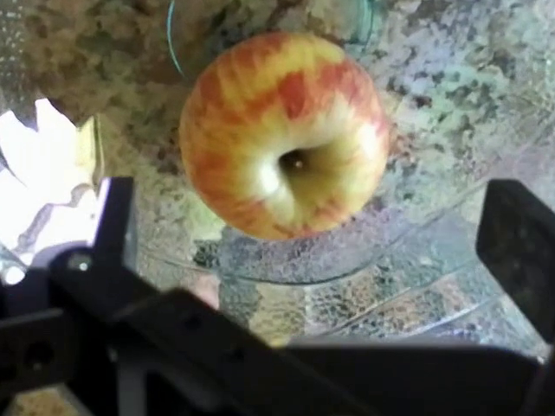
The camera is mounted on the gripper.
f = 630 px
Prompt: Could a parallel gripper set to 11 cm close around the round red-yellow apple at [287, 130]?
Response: Yes.

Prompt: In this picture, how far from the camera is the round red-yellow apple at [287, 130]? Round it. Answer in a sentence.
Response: Measured from the camera, the round red-yellow apple at [287, 130] is 0.23 m away.

